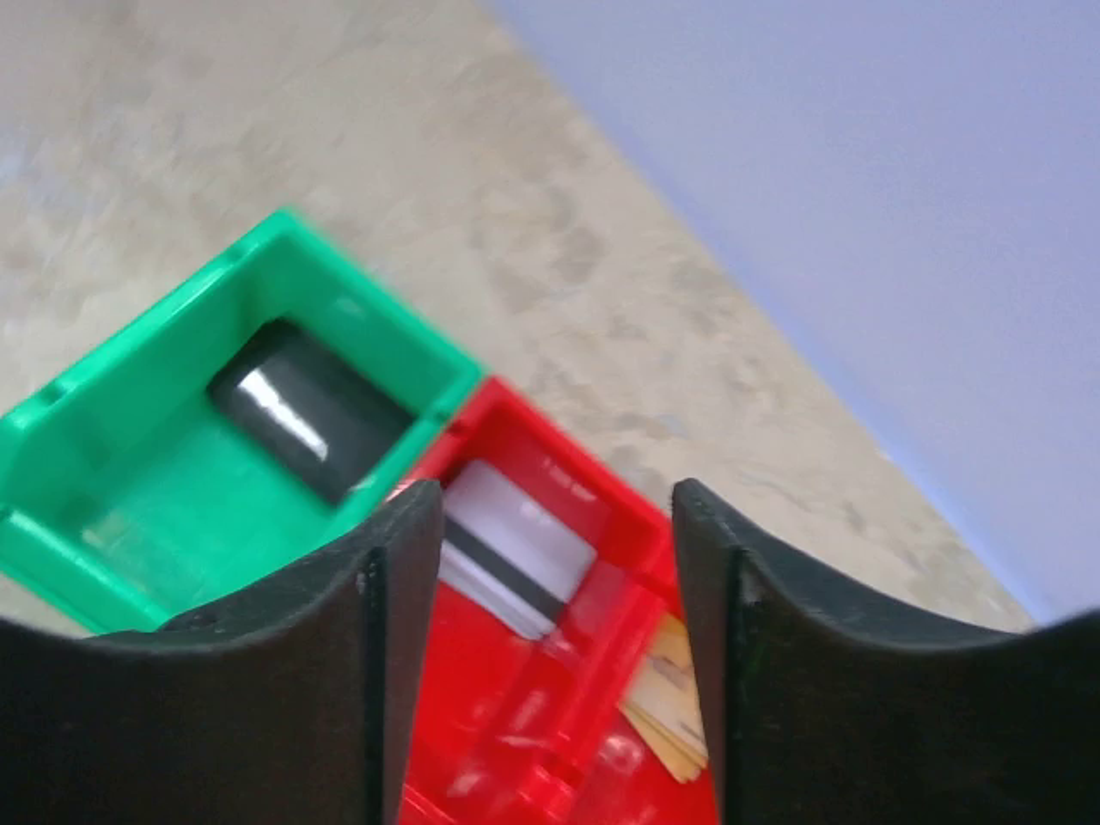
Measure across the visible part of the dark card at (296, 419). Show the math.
Physical span ≈ 6.1 cm
Endpoints: (268, 452), (345, 362)
Span in the image = √((345 − 268)² + (452 − 362)²) = 118 px
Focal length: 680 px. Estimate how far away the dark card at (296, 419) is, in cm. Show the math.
Depth = focal length × physical span / span in the image = 680 × 6.1 / 118 = 35.2 cm
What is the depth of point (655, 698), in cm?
36.3
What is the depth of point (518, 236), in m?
0.452
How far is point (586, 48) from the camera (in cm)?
49.4
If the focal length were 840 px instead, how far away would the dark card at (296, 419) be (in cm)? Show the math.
Depth = focal length × physical span / span in the image = 840 × 6.1 / 118 = 43.4 cm
